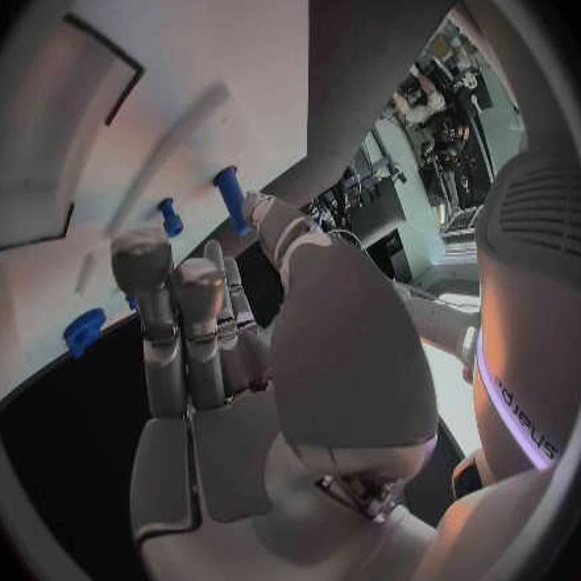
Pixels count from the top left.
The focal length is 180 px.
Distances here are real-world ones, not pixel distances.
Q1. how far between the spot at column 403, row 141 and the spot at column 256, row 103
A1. 308.6 centimetres

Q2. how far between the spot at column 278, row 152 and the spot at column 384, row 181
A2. 140.3 centimetres

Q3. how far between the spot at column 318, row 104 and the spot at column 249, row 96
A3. 8.0 centimetres

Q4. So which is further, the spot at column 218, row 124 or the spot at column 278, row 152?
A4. the spot at column 278, row 152

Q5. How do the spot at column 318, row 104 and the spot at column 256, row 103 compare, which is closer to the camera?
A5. the spot at column 256, row 103

